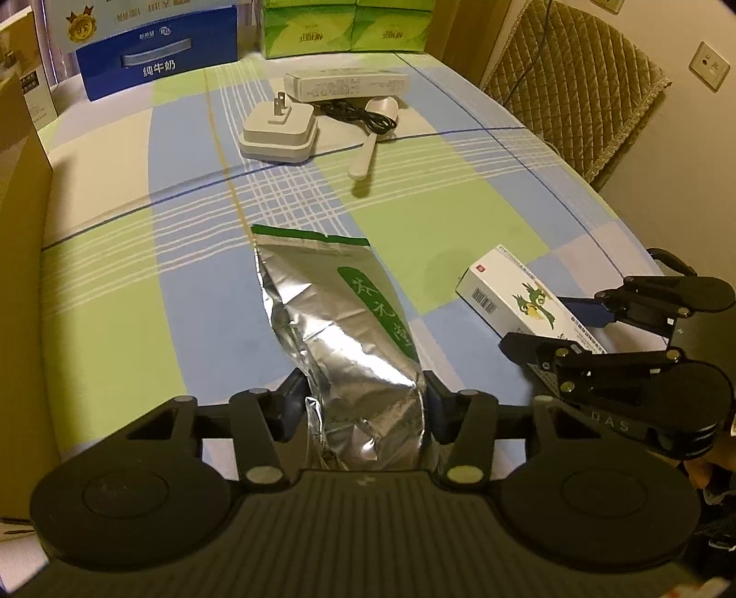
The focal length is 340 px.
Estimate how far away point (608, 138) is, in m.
0.577
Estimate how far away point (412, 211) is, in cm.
26.6
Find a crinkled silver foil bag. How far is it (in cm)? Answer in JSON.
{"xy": [333, 308], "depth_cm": 13.7}
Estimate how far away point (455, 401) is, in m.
0.106
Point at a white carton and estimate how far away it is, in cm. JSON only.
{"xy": [499, 287], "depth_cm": 20.1}
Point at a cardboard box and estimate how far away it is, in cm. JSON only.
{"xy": [379, 30], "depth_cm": 40.7}
